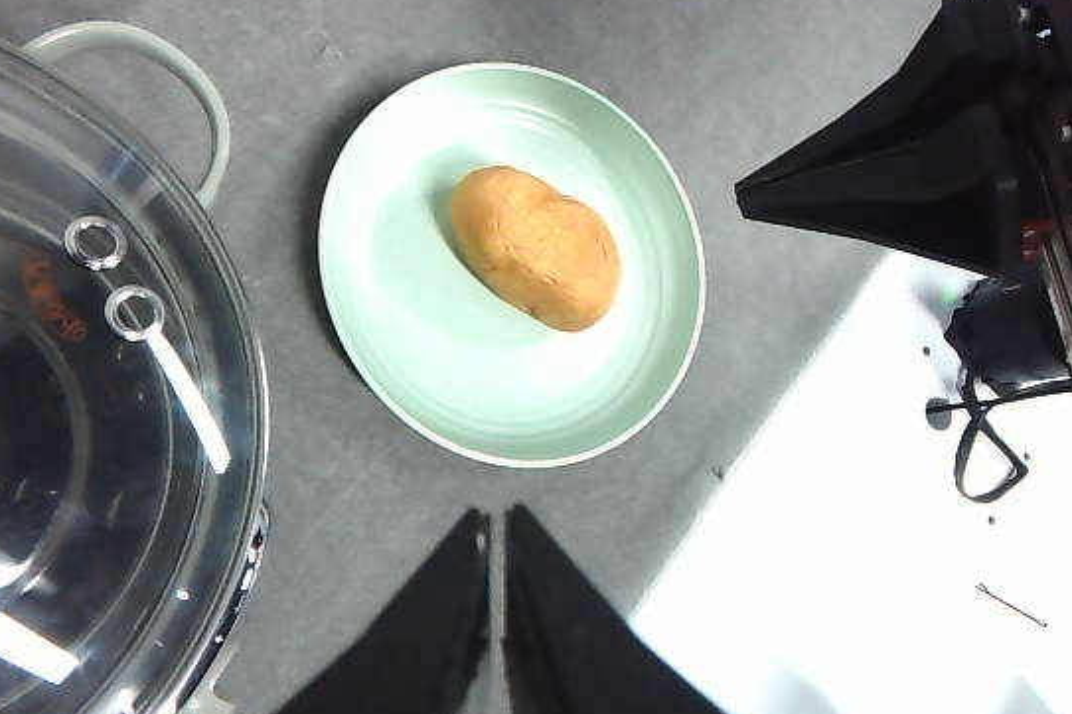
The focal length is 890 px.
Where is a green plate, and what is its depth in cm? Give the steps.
Pixel: (508, 391)
Edges: (419, 80), (604, 450)
Apparent size = sqrt((604 - 419)^2 + (450 - 80)^2) = 414 px
Actual size: about 20.3 cm
Depth = focal length * actual size / apparent size = 890 * 20.3 / 414 = 43.6 cm
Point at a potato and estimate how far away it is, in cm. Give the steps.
Pixel: (534, 243)
Edges: (450, 197), (614, 292)
Apparent size = sqrt((614 - 450)^2 + (292 - 197)^2) = 190 px
Actual size: about 9.3 cm
Depth = focal length * actual size / apparent size = 890 * 9.3 / 190 = 43.6 cm
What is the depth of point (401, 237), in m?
0.442
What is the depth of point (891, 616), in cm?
49.9
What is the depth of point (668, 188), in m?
0.482
